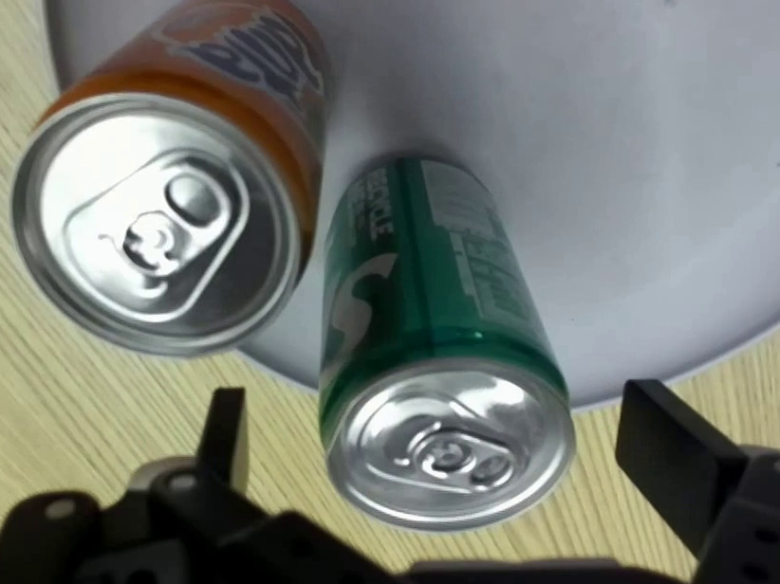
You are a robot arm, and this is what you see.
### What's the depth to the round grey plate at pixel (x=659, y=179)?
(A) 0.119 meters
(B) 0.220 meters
B

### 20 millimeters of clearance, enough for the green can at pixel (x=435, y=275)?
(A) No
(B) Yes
A

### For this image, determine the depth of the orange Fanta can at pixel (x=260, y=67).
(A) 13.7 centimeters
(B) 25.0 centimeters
A

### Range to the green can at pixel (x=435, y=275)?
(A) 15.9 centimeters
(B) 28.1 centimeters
A

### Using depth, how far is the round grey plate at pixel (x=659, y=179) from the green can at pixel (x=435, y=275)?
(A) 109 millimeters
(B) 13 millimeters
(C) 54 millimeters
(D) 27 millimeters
A

